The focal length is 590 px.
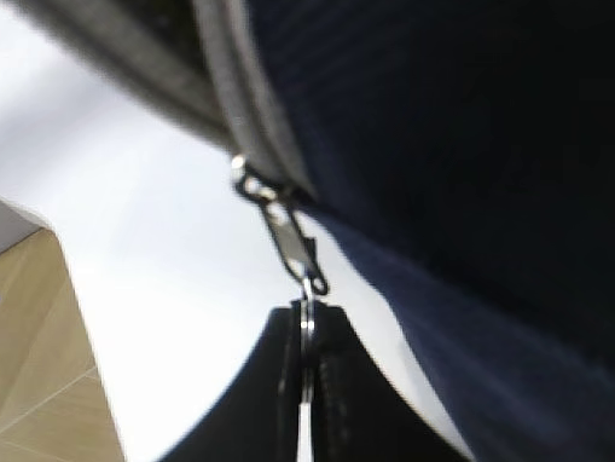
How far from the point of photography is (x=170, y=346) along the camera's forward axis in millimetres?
192

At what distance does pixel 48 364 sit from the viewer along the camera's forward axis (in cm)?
119.1

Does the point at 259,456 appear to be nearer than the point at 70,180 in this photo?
Yes

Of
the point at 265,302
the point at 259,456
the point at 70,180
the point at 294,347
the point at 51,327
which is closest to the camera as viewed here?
the point at 259,456

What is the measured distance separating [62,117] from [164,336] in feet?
0.437

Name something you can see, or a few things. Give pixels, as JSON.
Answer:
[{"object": "slider", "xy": [283, 236]}]

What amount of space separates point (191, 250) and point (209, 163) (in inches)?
1.49

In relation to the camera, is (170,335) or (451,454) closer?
(451,454)

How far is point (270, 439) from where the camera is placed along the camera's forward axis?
74mm

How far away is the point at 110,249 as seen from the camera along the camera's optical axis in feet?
0.726

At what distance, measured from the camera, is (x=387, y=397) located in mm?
84

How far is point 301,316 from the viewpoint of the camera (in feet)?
0.364

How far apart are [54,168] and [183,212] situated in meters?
0.075

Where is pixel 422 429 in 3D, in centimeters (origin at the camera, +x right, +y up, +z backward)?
(1.5, -2.5, -7.6)

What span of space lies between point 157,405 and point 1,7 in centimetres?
27.7

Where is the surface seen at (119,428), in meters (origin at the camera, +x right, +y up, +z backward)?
(-0.058, -0.060, -0.184)

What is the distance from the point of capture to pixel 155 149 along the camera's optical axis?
0.790 ft

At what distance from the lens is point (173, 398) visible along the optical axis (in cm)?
18.2
